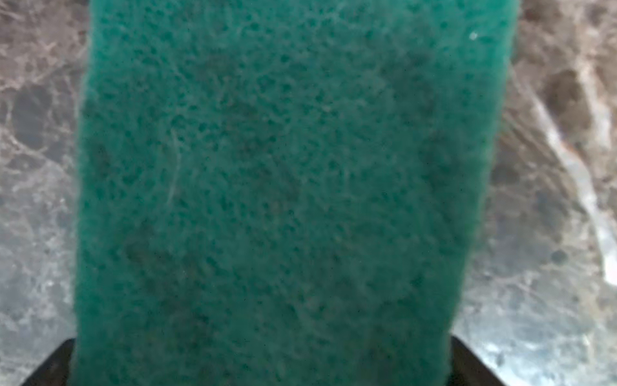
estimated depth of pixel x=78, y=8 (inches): 3
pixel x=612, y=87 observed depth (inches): 4
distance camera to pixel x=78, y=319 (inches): 3
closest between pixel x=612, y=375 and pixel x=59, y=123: pixel x=59, y=123
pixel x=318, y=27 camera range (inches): 3
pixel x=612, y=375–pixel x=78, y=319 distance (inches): 4
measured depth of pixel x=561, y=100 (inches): 4
